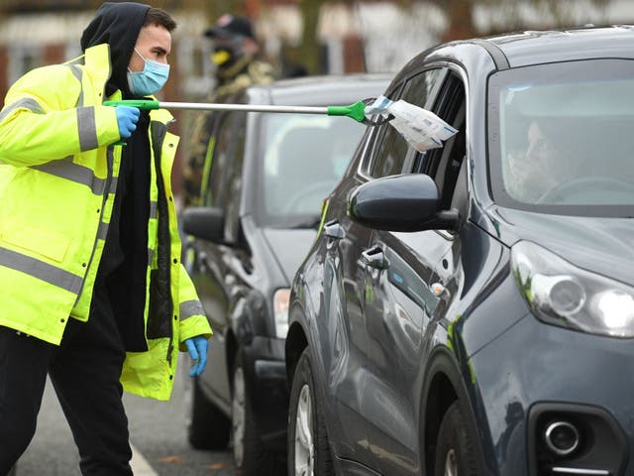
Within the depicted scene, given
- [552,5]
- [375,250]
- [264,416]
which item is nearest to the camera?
[375,250]

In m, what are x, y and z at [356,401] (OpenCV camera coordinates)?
(0.12, 0.49, 10.94)

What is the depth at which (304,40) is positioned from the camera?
58500mm

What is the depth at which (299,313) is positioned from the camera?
42.3 feet

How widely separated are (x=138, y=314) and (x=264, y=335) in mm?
3169

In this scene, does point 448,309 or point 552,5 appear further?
point 552,5

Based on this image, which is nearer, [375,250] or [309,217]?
[375,250]

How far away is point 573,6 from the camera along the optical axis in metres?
54.0

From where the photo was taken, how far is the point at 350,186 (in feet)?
41.7

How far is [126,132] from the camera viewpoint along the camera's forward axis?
36.6 ft

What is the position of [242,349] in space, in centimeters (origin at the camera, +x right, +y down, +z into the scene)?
(-33, 49, 1572)

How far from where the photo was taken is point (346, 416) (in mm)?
11203

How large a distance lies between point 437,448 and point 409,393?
1.67 ft

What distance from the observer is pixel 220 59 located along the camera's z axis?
95.1 ft

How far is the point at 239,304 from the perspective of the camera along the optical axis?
53.4 ft

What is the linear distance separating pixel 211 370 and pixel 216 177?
7.12 feet

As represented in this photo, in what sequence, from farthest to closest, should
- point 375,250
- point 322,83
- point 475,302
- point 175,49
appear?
point 175,49, point 322,83, point 375,250, point 475,302

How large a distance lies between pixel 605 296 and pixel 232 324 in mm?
8096

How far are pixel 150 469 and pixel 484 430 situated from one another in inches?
346

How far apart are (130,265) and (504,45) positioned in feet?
5.93

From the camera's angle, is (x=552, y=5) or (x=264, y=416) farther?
(x=552, y=5)

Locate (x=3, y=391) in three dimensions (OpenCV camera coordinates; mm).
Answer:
(-998, 487, 11461)

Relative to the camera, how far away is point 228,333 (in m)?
16.6
